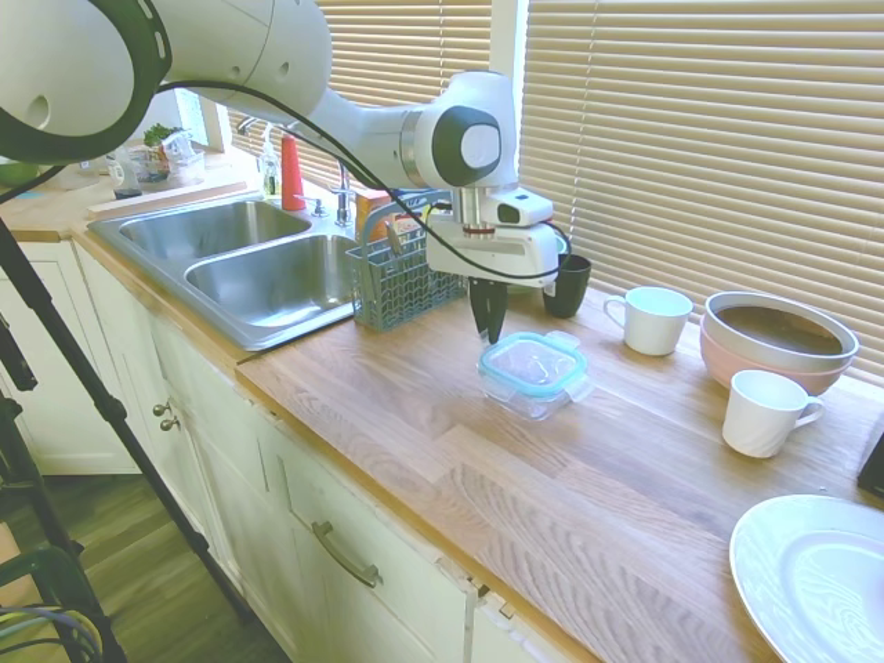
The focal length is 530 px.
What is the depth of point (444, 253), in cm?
75.5
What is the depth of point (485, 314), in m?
0.754
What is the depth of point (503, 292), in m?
0.733
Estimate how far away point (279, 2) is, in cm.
37.1
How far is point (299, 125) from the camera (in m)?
0.522
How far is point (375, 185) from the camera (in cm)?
65.6
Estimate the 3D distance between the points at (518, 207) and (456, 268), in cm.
14.7
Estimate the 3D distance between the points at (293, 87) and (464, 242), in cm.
35.8
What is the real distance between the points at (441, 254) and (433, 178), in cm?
18.5
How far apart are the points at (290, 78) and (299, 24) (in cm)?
3.7
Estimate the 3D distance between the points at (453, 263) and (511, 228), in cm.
12.2
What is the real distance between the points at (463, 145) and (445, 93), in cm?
7.8
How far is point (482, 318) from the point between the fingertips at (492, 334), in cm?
3.1
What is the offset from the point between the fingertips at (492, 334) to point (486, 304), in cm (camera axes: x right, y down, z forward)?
-1.0, -4.3, -2.8
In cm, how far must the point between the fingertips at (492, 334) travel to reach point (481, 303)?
5.3
